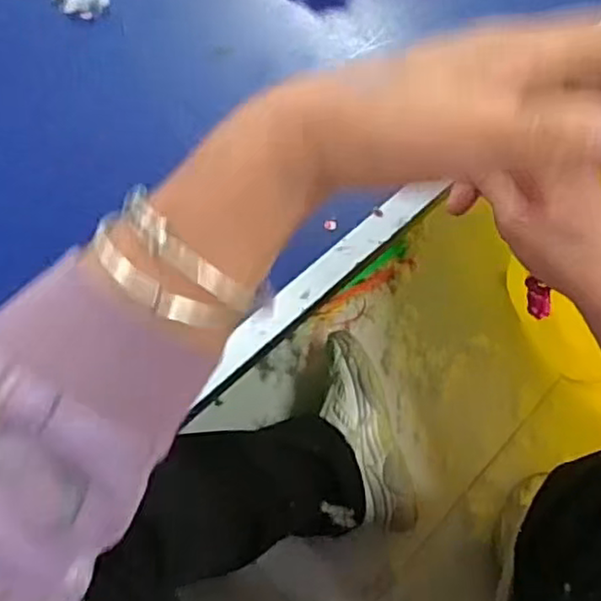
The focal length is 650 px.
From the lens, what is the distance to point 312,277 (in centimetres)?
40.3

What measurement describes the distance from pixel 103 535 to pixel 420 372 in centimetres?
67.7

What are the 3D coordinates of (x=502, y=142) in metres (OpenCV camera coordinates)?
(0.064, -0.050, 0.194)

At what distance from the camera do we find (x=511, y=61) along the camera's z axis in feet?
0.70

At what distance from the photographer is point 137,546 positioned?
62.6 centimetres

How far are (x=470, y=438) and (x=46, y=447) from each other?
28.17 inches

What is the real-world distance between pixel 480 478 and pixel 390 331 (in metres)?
0.23

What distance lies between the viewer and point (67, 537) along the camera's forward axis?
0.26m

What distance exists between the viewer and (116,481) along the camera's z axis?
266 mm

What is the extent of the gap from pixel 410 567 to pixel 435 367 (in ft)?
0.84

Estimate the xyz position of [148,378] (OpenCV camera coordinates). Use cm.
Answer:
(-5.2, 2.8, 25.9)

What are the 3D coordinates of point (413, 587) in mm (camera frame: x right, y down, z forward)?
(151, 361, 837)

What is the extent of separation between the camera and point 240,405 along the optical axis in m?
0.94

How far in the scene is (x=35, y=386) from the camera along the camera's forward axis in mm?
238

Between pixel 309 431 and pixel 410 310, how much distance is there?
25.7cm

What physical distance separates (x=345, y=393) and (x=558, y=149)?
672 mm

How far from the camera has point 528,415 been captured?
874 millimetres

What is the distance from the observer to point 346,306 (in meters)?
0.95
